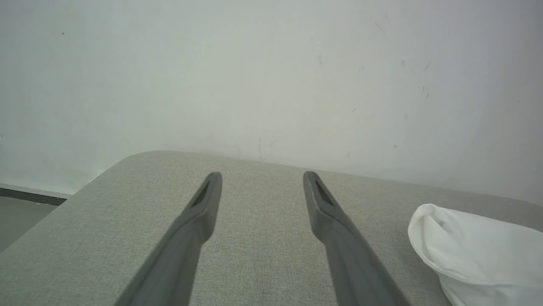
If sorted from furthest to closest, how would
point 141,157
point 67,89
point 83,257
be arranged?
1. point 67,89
2. point 141,157
3. point 83,257

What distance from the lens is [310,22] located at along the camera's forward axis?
46.6 centimetres

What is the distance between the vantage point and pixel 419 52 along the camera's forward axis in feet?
1.595

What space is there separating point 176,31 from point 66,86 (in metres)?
0.360

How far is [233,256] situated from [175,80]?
1.540 feet

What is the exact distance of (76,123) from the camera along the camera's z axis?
0.603 metres

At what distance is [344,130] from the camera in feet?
1.918

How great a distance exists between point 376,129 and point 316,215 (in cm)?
57.8

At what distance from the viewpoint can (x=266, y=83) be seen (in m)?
0.534

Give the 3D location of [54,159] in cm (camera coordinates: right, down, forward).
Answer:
(-71.4, 3.8, 66.6)

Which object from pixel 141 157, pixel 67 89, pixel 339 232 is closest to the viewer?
pixel 339 232

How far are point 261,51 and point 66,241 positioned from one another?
482 millimetres

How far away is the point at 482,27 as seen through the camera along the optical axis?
1.484 feet

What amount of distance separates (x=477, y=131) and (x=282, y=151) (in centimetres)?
56.2

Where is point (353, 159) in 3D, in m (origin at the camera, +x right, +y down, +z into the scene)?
(0.251, 0.036, 0.625)

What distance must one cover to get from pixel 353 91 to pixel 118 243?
21.75 inches

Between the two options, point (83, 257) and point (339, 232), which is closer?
point (339, 232)

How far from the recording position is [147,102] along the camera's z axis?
0.567 meters

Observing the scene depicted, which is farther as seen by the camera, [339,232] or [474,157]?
[474,157]

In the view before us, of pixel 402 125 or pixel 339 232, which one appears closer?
pixel 339 232

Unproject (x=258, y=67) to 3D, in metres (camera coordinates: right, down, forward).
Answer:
(-0.028, -0.198, 0.516)

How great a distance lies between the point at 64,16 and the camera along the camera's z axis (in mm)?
465

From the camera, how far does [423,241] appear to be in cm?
22.5
